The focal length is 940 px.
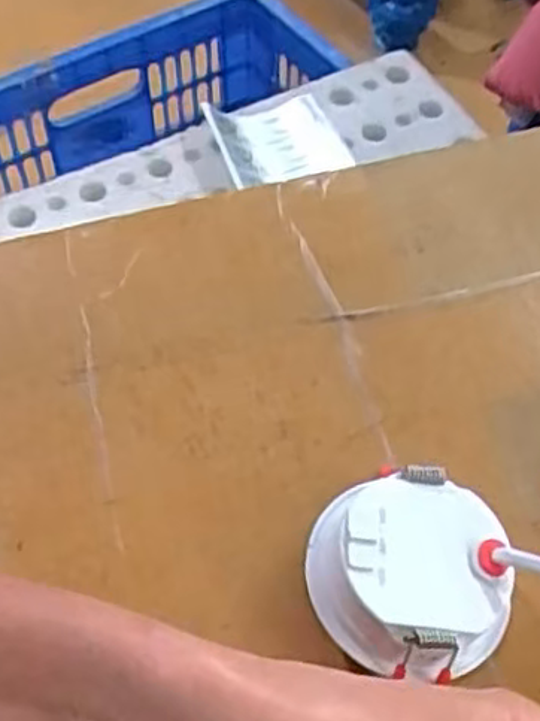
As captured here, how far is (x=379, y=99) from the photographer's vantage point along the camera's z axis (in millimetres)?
1005

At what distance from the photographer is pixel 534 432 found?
0.373 meters

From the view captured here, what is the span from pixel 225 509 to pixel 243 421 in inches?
1.53

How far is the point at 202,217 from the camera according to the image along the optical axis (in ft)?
1.412

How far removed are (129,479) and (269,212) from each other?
142 mm

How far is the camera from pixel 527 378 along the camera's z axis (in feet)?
1.268

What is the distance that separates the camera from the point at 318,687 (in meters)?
0.234

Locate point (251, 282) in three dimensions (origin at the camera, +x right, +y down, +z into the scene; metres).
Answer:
(-0.008, -0.033, 0.408)

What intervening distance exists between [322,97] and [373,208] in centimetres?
59.4

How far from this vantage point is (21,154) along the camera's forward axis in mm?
1158

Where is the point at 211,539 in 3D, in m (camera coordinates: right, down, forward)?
(-0.021, 0.065, 0.339)

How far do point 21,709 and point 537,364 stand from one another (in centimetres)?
24.3

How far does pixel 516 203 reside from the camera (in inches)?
17.16

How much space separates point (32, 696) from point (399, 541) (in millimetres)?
126

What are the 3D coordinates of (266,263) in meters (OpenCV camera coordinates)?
(-0.001, -0.042, 0.414)

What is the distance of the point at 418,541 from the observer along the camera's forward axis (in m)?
0.312

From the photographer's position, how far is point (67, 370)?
0.381 m
